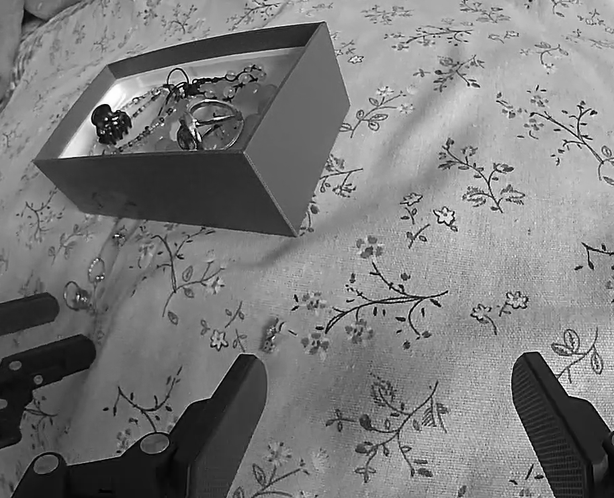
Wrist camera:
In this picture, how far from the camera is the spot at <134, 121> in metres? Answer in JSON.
{"result_m": 0.237}
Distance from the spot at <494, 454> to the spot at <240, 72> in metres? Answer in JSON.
{"result_m": 0.214}
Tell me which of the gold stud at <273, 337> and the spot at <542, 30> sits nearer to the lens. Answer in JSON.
{"result": "gold stud at <273, 337>"}
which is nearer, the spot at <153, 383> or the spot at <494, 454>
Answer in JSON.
{"result": "spot at <494, 454>"}
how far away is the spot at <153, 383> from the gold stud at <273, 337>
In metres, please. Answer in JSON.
{"result_m": 0.061}
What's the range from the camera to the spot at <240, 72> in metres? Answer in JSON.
{"result_m": 0.210}
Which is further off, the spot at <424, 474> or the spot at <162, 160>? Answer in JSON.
{"result": "spot at <162, 160>"}
